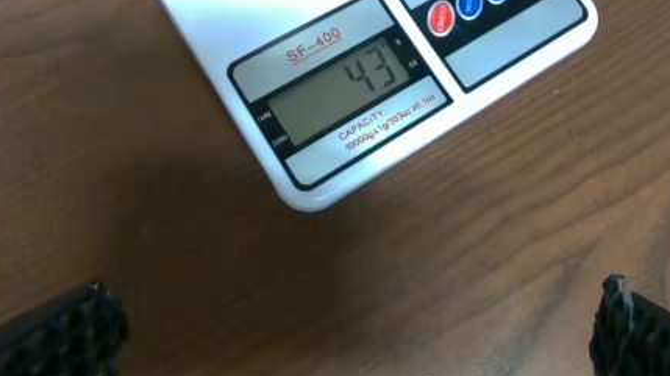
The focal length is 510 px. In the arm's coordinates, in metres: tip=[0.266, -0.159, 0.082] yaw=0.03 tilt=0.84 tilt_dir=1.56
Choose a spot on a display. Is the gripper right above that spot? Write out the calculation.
Display: at (367, 74)
Where the gripper would land: (346, 330)
Gap right in the picture ≈ 0.006 m
Gap up in the picture ≈ 0.090 m
Picture right, in the arm's axes = (cos(yaw), sin(yaw)) = (cos(0.03), sin(0.03)) = (1.000, 0.030)
Picture up, in the arm's axes = (-sin(yaw), cos(yaw)) = (-0.030, 1.000)
Move = gap right · picture right + gap up · picture up = 0.006 · (1.000, 0.030) + 0.090 · (-0.030, 1.000) = (0.003, 0.090) m
Goal = tip + move = (0.266, -0.159) + (0.003, 0.090) = (0.269, -0.069) m
Length of the move = √(0.003² + 0.090²) = 0.090 m
Lined up (within 0.02 m)? 0.090 ≥ 0.02, so no
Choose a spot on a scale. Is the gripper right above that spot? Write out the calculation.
Scale: at (370, 14)
Where the gripper would land: (346, 330)
Gap right in the picture ≈ 0.006 m
Gap up in the picture ≈ 0.115 m
Picture right, in the arm's axes = (cos(yaw), sin(yaw)) = (cos(0.03), sin(0.03)) = (1.000, 0.030)
Picture up, in the arm's axes = (-sin(yaw), cos(yaw)) = (-0.030, 1.000)
Move = gap right · picture right + gap up · picture up = 0.006 · (1.000, 0.030) + 0.115 · (-0.030, 1.000) = (0.003, 0.115) m
Goal = tip + move = (0.266, -0.159) + (0.003, 0.115) = (0.269, -0.044) m
Length of the move = √(0.003² + 0.115²) = 0.115 m
Lined up (within 0.02 m)? 0.115 ≥ 0.02, so no
